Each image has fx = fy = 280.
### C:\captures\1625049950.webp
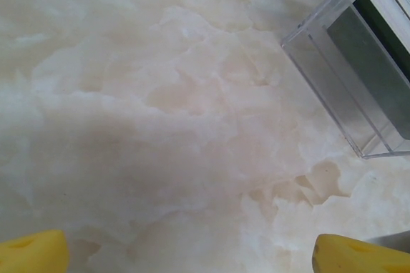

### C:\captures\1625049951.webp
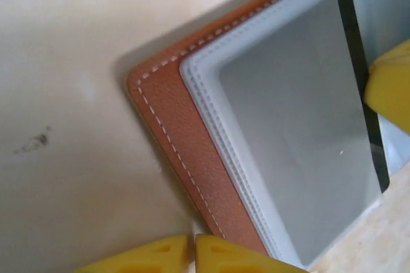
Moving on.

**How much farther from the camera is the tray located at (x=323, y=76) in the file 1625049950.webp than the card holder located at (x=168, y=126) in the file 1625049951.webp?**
14.1 cm.

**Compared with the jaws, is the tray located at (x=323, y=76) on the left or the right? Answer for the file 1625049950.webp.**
Right.

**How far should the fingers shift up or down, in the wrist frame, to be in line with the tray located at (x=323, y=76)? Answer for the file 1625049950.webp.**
2.4 cm up.

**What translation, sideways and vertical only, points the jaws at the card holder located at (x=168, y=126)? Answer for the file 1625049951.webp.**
0.6 cm left / 4.4 cm up.

